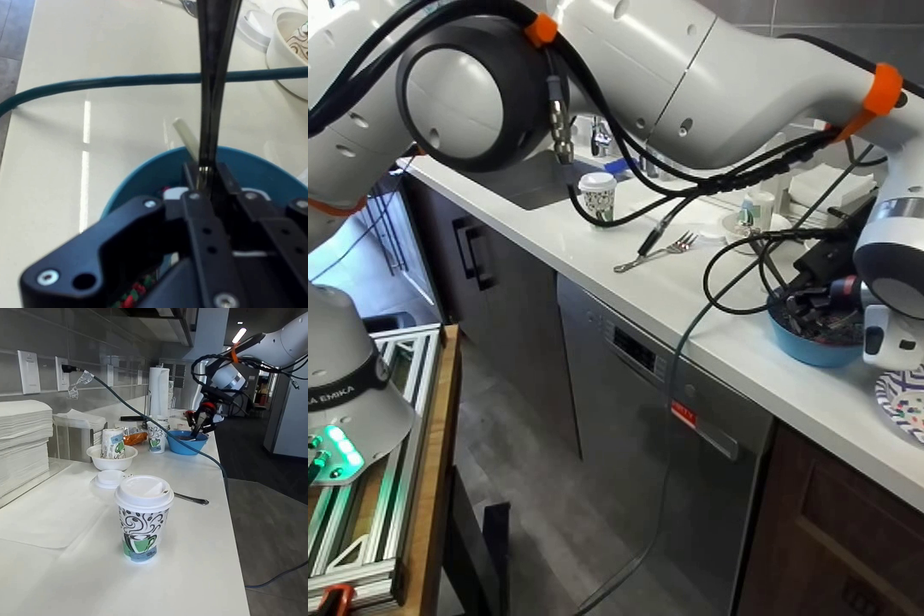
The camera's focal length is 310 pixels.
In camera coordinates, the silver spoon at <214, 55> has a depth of 15.1 cm.
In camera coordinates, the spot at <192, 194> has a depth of 12.9 cm.
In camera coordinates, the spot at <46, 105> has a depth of 26.7 cm.
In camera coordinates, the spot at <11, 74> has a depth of 141.7 cm.
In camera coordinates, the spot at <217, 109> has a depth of 16.1 cm.
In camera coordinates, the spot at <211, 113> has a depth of 16.1 cm.
